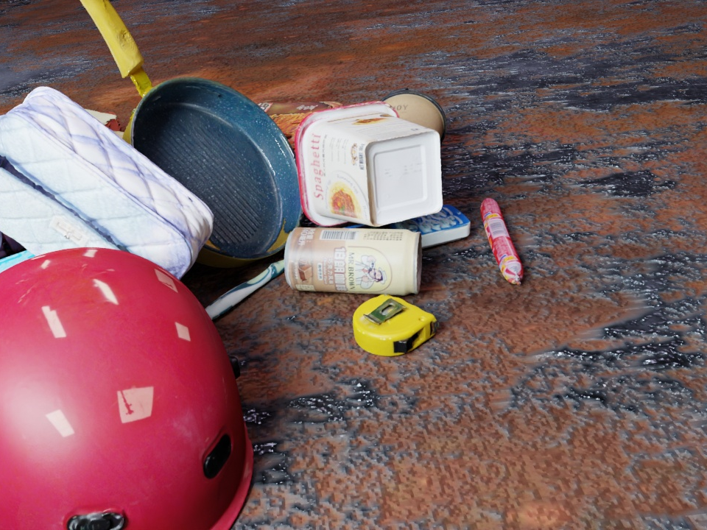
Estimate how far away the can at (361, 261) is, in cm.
60.3
